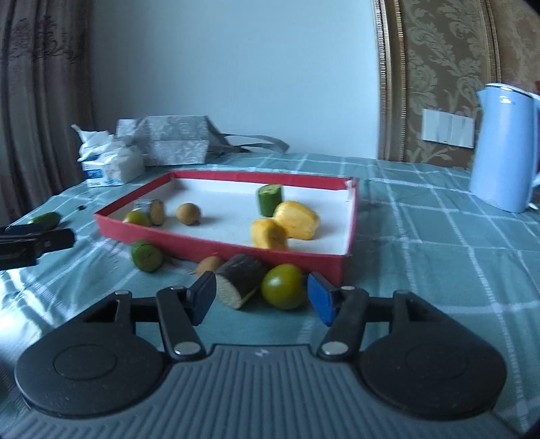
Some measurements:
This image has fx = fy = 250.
the spot at (125,251) camera distance = 26.5cm
lens-to-small brown fruit located at (209,262) distance = 20.8cm
straight-line distance the green chunk located at (147,256) to the green round fruit located at (285,286) = 13.9cm
more remote of the green chunk located at (147,256) and the green round fruit located at (285,286) = The green chunk
the spot at (68,88) vs the spot at (194,191) farther = The spot at (68,88)
the spot at (397,265) depth (from camera) = 21.6cm
